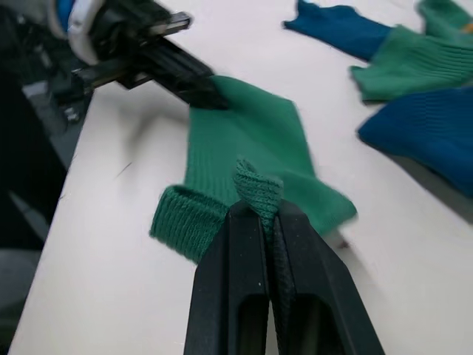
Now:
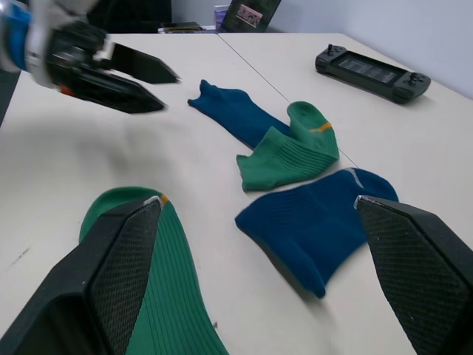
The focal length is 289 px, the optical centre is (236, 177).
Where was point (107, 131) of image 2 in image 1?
[198, 58]
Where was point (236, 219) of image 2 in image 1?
[358, 130]
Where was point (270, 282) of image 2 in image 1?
[416, 202]
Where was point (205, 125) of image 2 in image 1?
[305, 44]
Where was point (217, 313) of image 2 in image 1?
[345, 233]
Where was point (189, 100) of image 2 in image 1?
[285, 22]
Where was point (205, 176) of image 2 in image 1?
[312, 91]
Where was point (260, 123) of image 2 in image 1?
[375, 33]
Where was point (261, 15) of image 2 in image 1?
out of view
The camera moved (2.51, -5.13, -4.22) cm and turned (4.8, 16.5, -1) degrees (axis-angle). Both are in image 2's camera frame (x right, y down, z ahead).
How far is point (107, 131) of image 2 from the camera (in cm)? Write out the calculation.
Match in image 1: (198, 58)
Lens distortion: small
Without the rotation = (198, 58) rotated by (-4.8, -16.5, 1) degrees = (112, 76)
Parallax in y = 76 - 131 = -55 px
Pixels from centre = 76 - 177 = -101 px
Depth = (focal length * move down - pixels from centre * move ahead) / parallax = (289 * (-5.13) - (-101) * (-4.22)) / (-55) = (-1482.57 - 426.22) / (-55) = -1908.79 / (-55) = 34.7 cm
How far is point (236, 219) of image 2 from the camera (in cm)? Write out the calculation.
Match in image 1: (358, 130)
Lens distortion: small
Without the rotation = (358, 130) rotated by (-4.8, -16.5, 1) degrees = (268, 158)
Parallax in y = 158 - 219 = -61 px
Pixels from centre = 158 - 177 = -19 px
Depth = (focal length * move down - pixels from centre * move ahead) / parallax = (289 * (-5.13) - (-19) * (-4.22)) / (-61) = (-1482.57 - 80.18) / (-61) = -1562.75 / (-61) = 25.6 cm
